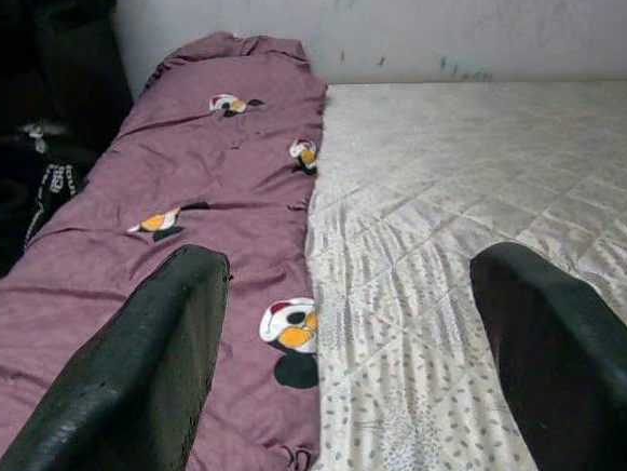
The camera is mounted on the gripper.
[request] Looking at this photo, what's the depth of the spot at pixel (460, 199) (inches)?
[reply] It's roughly 31.7 in from the lens.
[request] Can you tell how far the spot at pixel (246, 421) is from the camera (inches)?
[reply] 17.7 in or so.
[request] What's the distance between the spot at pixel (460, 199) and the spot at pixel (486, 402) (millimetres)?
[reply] Straight line: 416 mm.
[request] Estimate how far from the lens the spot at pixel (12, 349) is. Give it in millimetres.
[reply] I'd estimate 537 mm.
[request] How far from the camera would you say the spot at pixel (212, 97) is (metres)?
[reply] About 1.114 m from the camera.
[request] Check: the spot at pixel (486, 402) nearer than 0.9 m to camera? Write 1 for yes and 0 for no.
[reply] 1
